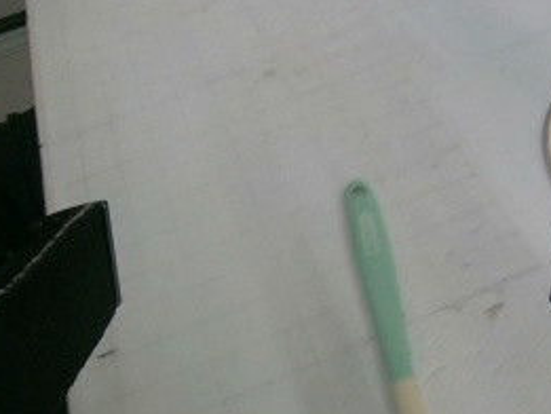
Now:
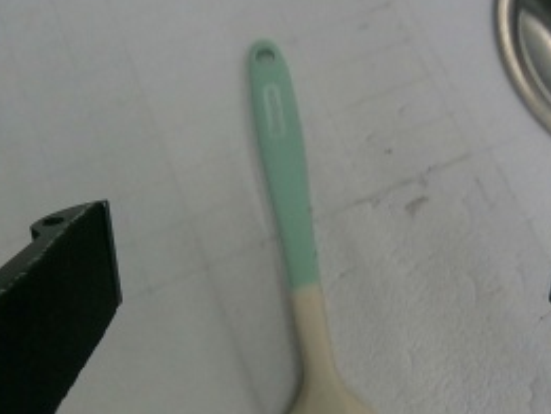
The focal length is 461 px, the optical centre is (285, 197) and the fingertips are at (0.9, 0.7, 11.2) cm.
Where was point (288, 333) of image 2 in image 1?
out of view
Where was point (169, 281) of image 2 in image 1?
[286, 375]
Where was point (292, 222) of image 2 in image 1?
[388, 325]
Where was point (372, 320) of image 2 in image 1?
out of view
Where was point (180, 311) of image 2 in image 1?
[294, 402]
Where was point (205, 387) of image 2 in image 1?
out of view
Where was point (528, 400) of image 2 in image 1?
out of view
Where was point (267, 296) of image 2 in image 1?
[369, 390]
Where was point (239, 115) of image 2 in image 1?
[340, 238]
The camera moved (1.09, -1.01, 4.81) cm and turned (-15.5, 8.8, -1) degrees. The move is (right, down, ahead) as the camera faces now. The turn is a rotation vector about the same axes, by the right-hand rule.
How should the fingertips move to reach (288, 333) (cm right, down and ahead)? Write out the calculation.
Match in image 1: out of view, so can't triangulate
Depth ≈ 17.7 cm
Right of the camera = (x - centre x) · depth / focal length = (288 - 285) · 17.7 / 461 = 0.1 cm
Down from the camera = (y - centre y) · depth / focal length = (333 - 197) · 17.7 / 461 = 5.2 cm
From the fingertips = (right, down, depth) - fingertips = (0.1, 5.2, 17.7) - (0.9, 0.7, 11.2) = (-0.8, 4.5, 6.5) cm
Between the fingers? no
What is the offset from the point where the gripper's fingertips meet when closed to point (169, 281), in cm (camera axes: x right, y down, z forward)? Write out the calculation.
Match in image 1: (286, 375)
Lens distortion: small
With the camera's turn undone = (286, 375) rotated by (15.5, -8.8, 1) degrees = (215, 243)
Disparity in x = 215 - 169 = 46 px
Pixels from centre = 215 - 285 = -70 px
Depth = (focal length · move right - pixels from centre · move ahead) / disparity = (461 · 1.09 - (-70) · 4.81) / 46 = (502.49 - (-336.7)) / 46 = 839.19 / 46 = 18.2 cm
Right of the camera = (x - centre x) · depth / focal length = (169 - 285) · 18.2 / 461 = -4.6 cm
Down from the camera = (y - centre y) · depth / focal length = (281 - 197) · 18.2 / 461 = 3.3 cm
From the fingertips = (right, down, depth) - fingertips = (-4.6, 3.3, 18.2) - (0.9, 0.7, 11.2) = (-5.5, 2.6, 7.0) cm
Between the fingers? no
